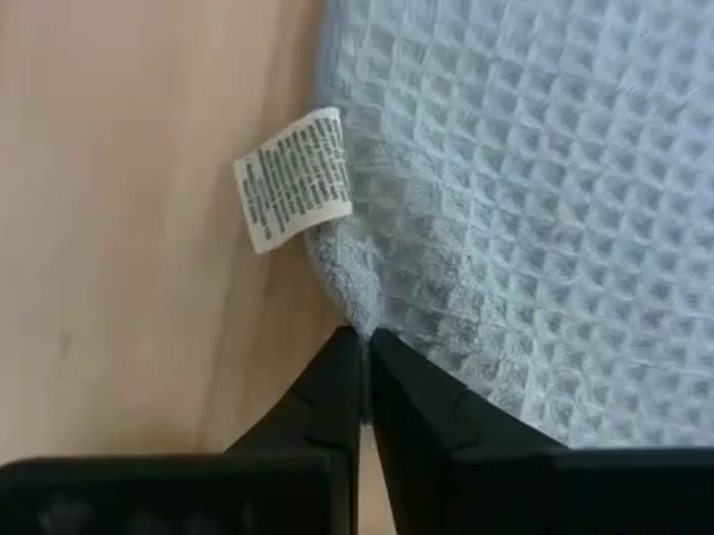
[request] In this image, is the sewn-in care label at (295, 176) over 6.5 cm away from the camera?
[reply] Yep.
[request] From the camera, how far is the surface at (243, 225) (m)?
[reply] Its depth is about 0.111 m.
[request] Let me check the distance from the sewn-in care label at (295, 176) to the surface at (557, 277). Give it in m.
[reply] Roughly 0.064 m in a straight line.
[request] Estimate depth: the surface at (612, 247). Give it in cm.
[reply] About 11.4 cm.
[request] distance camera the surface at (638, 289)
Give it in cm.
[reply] 11.5 cm or so.
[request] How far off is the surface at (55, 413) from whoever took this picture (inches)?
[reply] I'd say 4.3 in.
